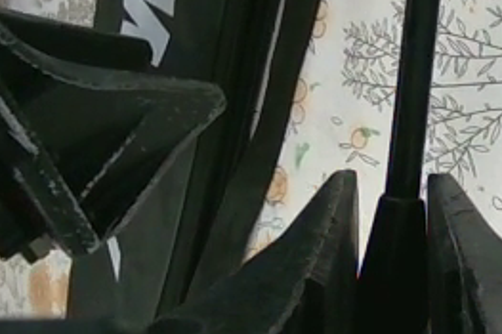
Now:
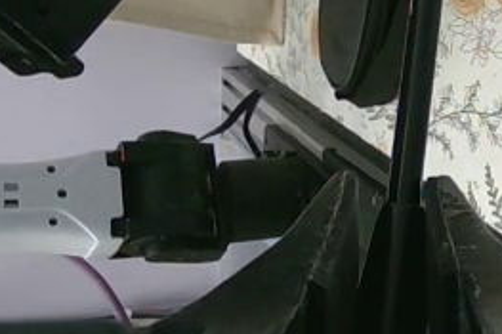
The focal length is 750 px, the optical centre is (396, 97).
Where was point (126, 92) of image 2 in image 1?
out of view
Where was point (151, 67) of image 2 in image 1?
out of view
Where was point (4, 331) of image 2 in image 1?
on the gripper
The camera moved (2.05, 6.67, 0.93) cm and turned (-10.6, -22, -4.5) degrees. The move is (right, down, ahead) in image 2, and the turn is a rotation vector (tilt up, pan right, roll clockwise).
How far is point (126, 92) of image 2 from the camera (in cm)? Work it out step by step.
Same point in image 1: out of view, so can't triangulate
Depth ~ 81.2 cm
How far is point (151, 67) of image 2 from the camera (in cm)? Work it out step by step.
Same point in image 1: out of view, so can't triangulate
Depth ~ 82.0 cm
